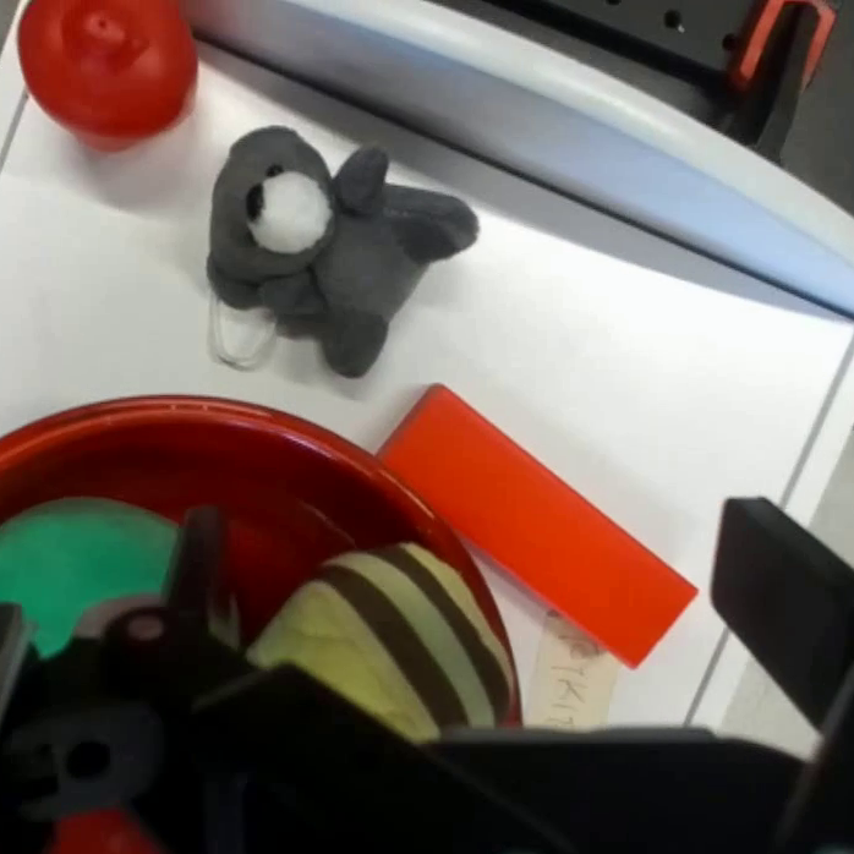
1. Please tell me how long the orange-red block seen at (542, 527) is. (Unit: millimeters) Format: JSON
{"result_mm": 94}
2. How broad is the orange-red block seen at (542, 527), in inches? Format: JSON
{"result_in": 1.2}
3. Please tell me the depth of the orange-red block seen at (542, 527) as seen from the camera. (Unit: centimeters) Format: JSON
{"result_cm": 24.5}
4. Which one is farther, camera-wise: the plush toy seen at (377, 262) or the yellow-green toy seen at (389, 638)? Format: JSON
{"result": "plush toy"}
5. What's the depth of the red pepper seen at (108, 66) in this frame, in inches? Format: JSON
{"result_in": 7.7}
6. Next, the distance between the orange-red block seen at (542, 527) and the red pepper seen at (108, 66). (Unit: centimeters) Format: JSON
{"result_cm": 15.8}
